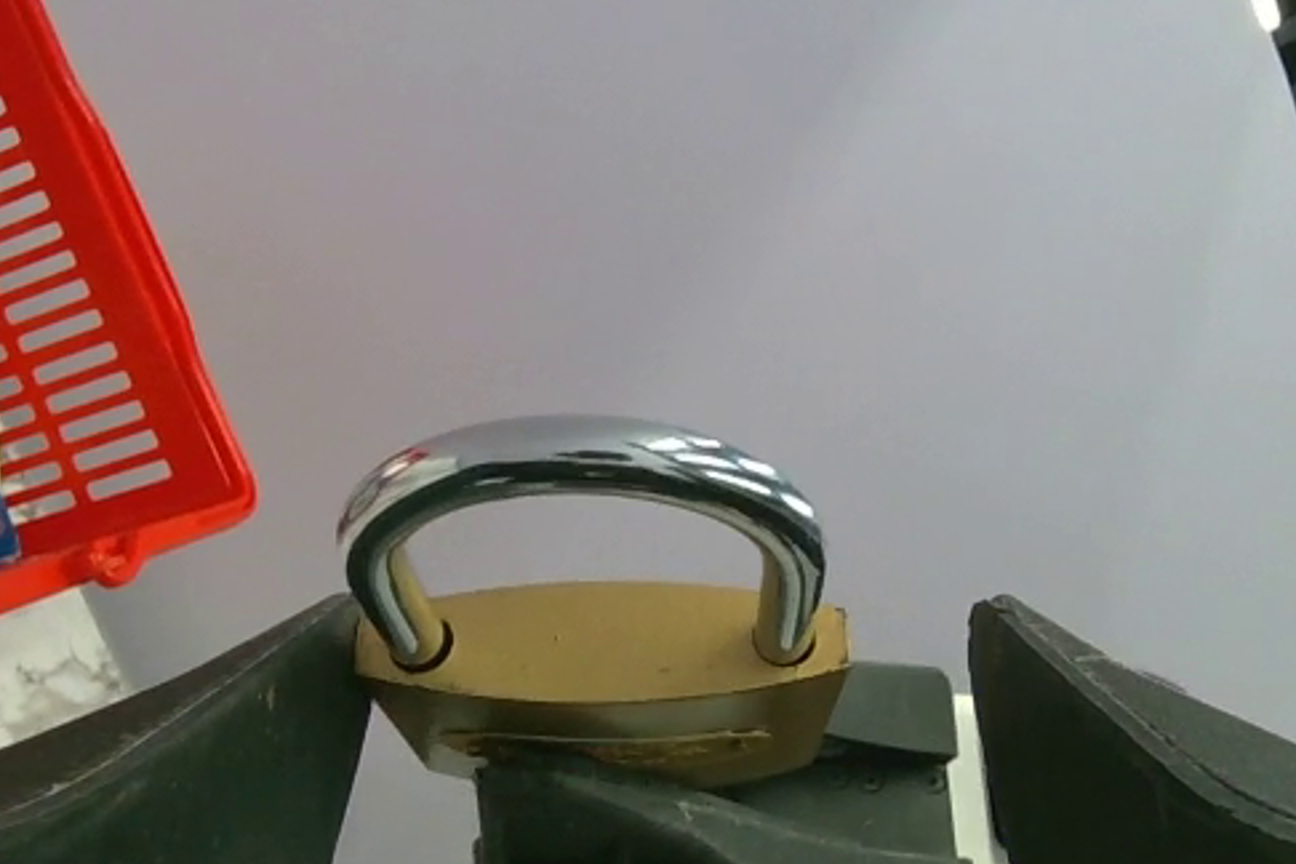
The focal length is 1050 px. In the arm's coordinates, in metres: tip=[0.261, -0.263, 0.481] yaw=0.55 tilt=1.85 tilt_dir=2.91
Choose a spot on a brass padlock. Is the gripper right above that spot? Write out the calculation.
Brass padlock: pixel (702, 684)
Spot straight below the gripper: (561, 657)
Gap right in the picture ≈ 0.012 m
Gap up in the picture ≈ 0.000 m
Picture right, in the arm's axes = (cos(yaw), sin(yaw)) = (cos(0.55), sin(0.55)) = (0.853, 0.523)
Picture up, in the arm's axes = (-sin(yaw), cos(yaw)) = (-0.523, 0.853)
Move = gap right × picture right + gap up × picture up = 0.012 × (0.853, 0.523) + 0.000 × (-0.523, 0.853) = (0.010, 0.006) m
Target = tip + move = (0.261, -0.263) + (0.010, 0.006) = (0.271, -0.257) m
Distance to move = √(0.010² + 0.006²) = 0.012 m
Lined up (within 0.02 m)? 0.012 < 0.02, so yes
